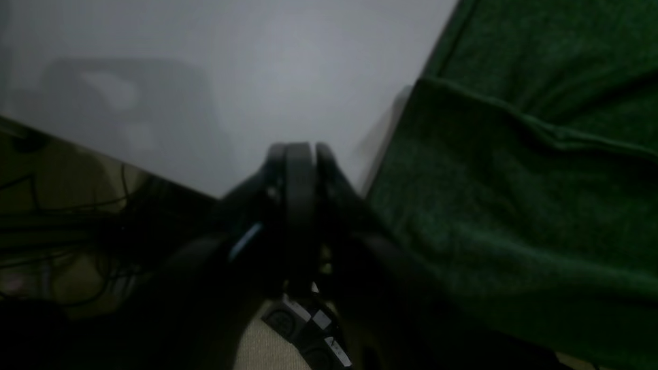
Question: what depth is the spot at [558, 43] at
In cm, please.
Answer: 19.6 centimeters

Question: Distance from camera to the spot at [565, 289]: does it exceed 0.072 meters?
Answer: yes

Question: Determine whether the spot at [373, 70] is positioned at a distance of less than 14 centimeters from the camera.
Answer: no

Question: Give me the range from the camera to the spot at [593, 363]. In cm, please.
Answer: 18.4 centimeters

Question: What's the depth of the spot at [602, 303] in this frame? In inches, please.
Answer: 7.1 inches

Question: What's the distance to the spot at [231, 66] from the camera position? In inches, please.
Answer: 7.6 inches

